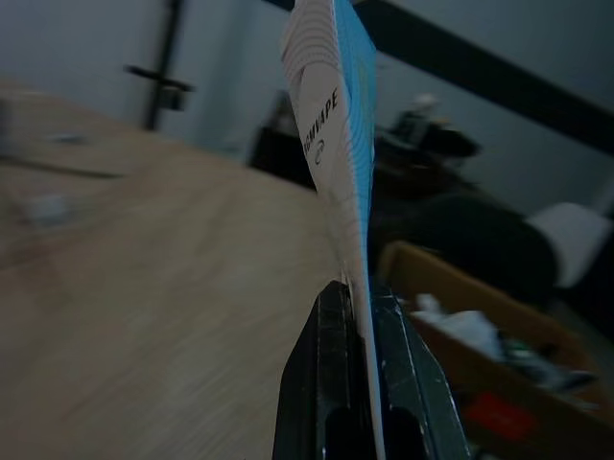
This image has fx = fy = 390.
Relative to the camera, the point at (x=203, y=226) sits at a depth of 39.6 cm.
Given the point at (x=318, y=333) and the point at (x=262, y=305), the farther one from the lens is the point at (x=262, y=305).
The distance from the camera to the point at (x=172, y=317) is 26.4 cm.
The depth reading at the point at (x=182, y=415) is 20.3 cm.
